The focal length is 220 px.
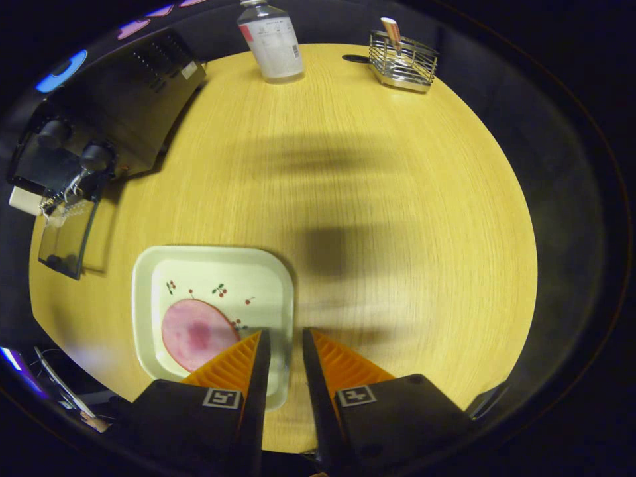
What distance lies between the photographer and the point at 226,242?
171 millimetres

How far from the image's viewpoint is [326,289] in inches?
6.21

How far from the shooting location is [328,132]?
7.54 inches

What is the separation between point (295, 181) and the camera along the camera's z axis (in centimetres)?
18.0

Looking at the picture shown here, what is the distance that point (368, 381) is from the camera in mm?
78

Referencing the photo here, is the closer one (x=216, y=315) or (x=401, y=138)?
(x=216, y=315)

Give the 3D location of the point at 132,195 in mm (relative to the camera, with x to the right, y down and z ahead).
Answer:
(-229, -68, 194)

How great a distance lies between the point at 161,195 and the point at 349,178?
0.645 ft

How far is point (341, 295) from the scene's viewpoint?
15.6cm

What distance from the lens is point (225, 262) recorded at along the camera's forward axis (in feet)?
0.536

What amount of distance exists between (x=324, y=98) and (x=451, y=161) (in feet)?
0.533

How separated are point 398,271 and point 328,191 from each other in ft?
0.300

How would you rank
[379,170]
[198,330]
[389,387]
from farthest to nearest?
1. [379,170]
2. [198,330]
3. [389,387]

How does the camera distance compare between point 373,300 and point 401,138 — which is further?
point 401,138

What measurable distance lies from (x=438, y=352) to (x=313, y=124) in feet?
0.888

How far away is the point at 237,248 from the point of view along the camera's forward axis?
0.515ft

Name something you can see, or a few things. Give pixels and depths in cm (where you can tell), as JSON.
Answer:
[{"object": "white label", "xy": [272, 41]}, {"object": "wire rack", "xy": [403, 60]}, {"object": "square pale plate", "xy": [264, 278], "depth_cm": 16.0}, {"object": "black toaster oven", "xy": [131, 99]}, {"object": "round wooden table", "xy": [383, 198], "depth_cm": 17.2}]

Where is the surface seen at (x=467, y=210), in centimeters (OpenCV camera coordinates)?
(14.0, -3.1, 16.5)
